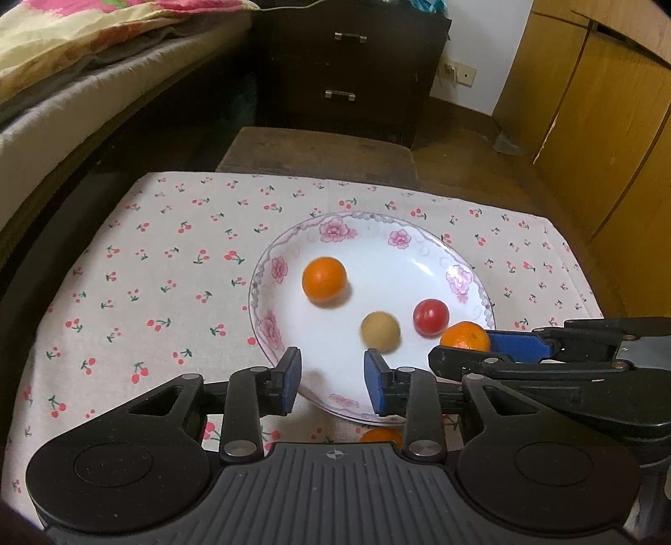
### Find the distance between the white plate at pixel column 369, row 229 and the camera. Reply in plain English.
The camera is 280 mm from the white plate at pixel column 369, row 229.

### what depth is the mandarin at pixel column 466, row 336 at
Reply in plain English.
Approximately 174 mm.

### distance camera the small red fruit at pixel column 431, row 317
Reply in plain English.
Maybe 225 mm.

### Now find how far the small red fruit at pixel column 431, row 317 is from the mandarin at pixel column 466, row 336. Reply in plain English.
About 52 mm.

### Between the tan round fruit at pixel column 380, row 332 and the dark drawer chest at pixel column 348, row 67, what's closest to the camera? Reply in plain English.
It's the tan round fruit.

